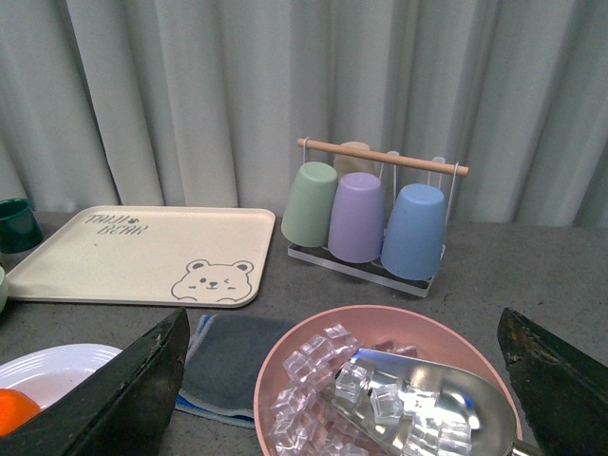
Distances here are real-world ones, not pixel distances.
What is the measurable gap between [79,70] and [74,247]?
29.6cm

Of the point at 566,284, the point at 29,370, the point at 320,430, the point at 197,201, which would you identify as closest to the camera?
the point at 320,430

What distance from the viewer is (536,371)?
85 mm

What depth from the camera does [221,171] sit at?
693 mm

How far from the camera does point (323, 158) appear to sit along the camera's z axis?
2.043 feet

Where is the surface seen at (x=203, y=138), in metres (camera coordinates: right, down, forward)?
(-0.172, -0.162, 0.646)

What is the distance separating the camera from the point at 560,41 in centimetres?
55.5

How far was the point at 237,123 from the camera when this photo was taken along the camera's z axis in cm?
66.3

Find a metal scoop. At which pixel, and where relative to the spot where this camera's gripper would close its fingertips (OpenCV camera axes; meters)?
(380, 389), offset (0.055, 0.108, 0.212)

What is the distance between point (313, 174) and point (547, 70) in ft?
1.337

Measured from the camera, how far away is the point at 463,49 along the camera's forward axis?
0.574 meters

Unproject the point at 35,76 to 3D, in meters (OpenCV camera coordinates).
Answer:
(-0.433, -0.252, 0.603)

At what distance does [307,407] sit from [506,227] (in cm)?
55.3

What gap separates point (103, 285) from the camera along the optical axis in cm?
55.8

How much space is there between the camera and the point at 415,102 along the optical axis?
663 millimetres

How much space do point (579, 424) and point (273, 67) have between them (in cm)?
60.7

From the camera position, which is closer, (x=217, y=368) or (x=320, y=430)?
(x=320, y=430)

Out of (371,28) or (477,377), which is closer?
(477,377)
